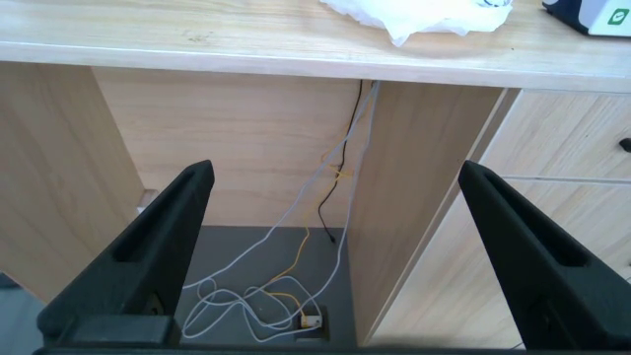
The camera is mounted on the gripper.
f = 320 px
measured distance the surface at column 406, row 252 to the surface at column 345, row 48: 46.1 centimetres
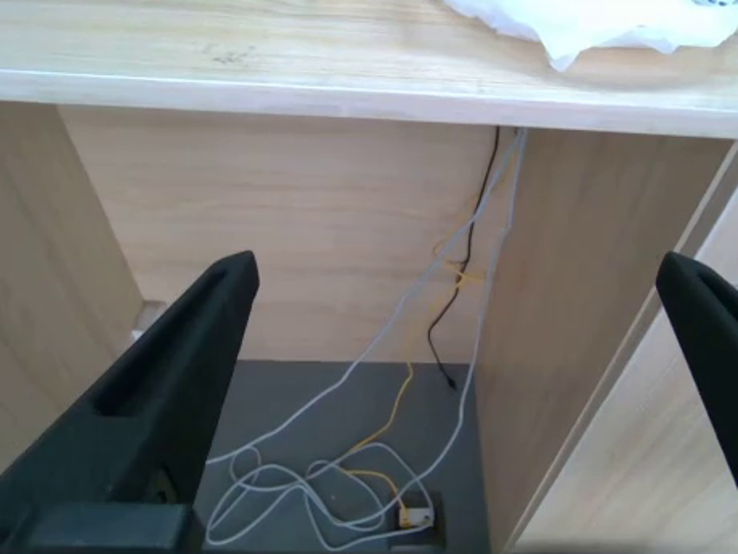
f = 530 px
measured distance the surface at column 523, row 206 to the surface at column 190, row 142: 58.4 centimetres
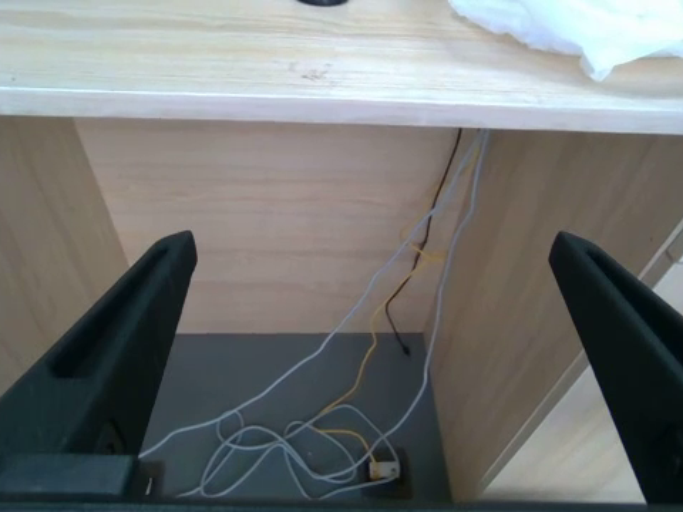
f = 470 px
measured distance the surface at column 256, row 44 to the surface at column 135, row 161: 67.5 centimetres
